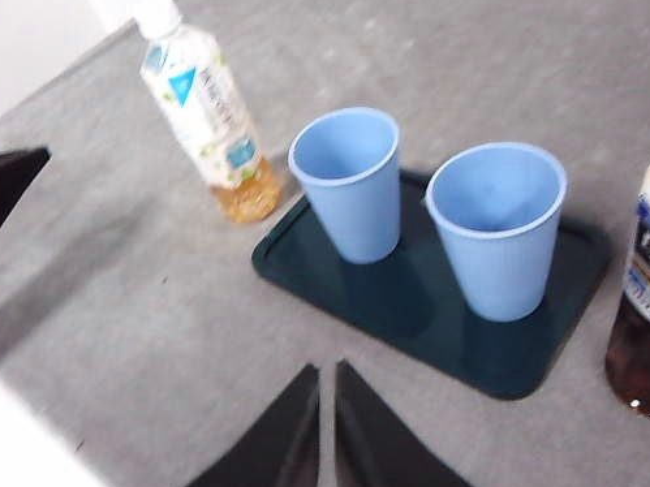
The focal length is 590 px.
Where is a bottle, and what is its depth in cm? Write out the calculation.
Position in the image: (188, 77)
Endpoints: (171, 125), (237, 92)
Apparent size = √((237 − 171)² + (125 − 92)²) = 74 px
Physical size ≈ 6.3 cm
Depth = focal length × physical size / apparent size = 590 × 6.3 / 74 = 50.2 cm
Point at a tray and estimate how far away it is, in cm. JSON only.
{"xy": [401, 298], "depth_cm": 46.0}
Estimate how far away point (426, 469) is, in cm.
8.0
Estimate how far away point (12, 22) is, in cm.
135.4
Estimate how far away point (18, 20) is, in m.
1.360
